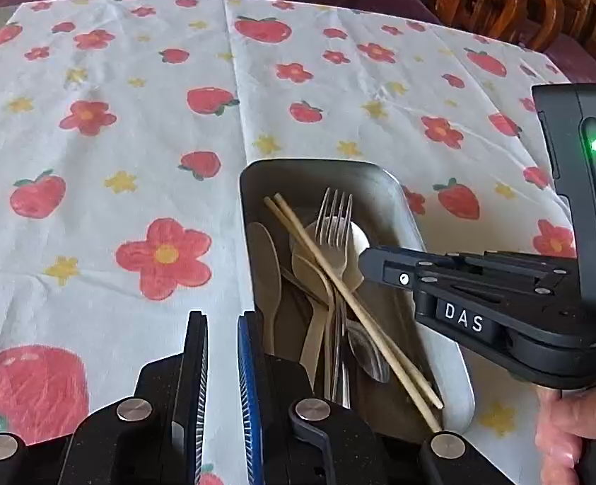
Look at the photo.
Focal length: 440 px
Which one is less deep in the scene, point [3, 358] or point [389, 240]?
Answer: That's point [3, 358].
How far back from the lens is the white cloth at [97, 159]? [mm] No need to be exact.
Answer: About 342 mm from the camera.
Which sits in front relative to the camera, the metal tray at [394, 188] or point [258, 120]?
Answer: Pretty sure it's the metal tray at [394, 188].
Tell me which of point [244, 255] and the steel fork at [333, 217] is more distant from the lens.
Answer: Looks like the steel fork at [333, 217].
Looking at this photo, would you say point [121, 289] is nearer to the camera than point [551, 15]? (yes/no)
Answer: Yes.
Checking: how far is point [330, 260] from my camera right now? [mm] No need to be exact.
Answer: Looks like 299 mm.
